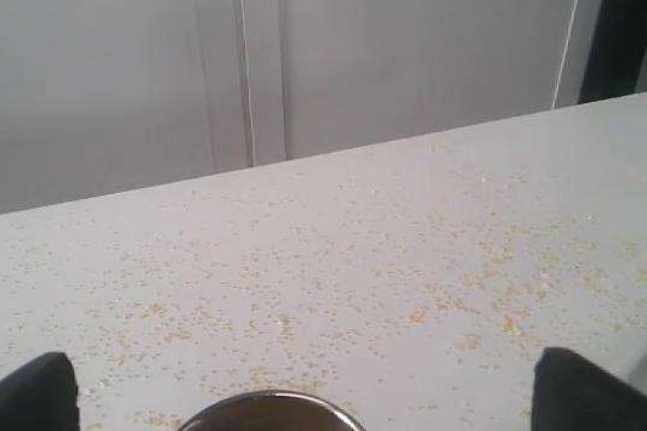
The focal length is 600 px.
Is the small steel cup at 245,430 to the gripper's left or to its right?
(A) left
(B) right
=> A
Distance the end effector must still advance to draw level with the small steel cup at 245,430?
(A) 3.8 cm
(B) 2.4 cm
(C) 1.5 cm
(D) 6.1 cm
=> D
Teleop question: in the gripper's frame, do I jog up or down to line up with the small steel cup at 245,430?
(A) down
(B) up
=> A
